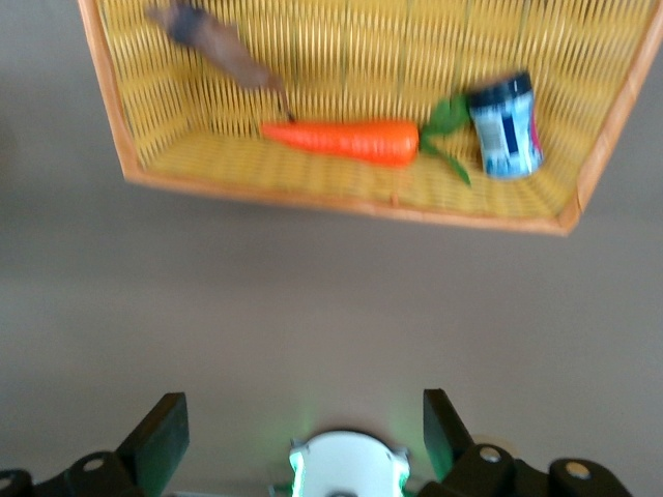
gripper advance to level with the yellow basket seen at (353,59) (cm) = 20.3
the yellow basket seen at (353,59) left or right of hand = right
